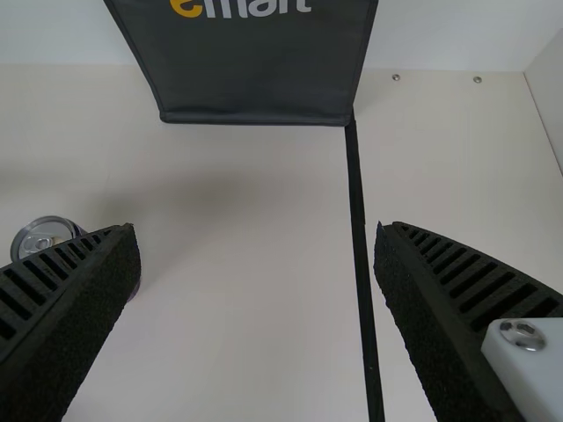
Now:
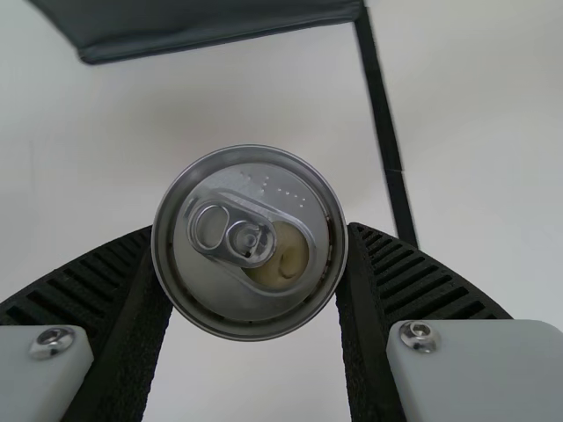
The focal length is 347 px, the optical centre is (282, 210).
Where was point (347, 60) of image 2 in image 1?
[338, 149]
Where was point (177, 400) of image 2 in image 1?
[170, 361]
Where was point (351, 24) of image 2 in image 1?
[343, 128]
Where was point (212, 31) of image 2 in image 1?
[252, 116]
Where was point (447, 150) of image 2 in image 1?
[397, 217]
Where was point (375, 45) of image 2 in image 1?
[357, 143]
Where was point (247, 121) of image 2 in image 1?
[264, 175]
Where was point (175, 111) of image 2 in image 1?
[216, 160]
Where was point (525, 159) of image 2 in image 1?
[450, 231]
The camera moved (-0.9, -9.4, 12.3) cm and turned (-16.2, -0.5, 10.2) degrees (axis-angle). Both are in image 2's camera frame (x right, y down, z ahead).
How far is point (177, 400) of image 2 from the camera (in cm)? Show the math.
In image 1: (170, 361)
Lens distortion: small
Without the rotation = (170, 361) rotated by (16.2, 0.5, -10.2) degrees = (200, 270)
Shift in y = 270 - 400 = -130 px
Pixels from centre = 270 - 210 = 60 px
Depth = (focal length × move down - pixels from centre × move ahead) / shift = (347 × (-9.4) - 60 × 12.3) / (-130) = (-3261.8 - 738) / (-130) = -3999.8 / (-130) = 30.8 cm
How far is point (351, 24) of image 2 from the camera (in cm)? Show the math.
In image 1: (343, 128)
Lens distortion: small
Without the rotation = (343, 128) rotated by (16.2, 0.5, -10.2) degrees = (327, 2)
Shift in x = 327 - 351 = -24 px
Pixels from centre = 327 - 282 = 45 px
Depth = (focal length × move right - pixels from centre × move ahead) / shift = (347 × (-0.9) - 45 × 12.3) / (-24) = (-312.3 - 553.5) / (-24) = -865.8 / (-24) = 36.1 cm
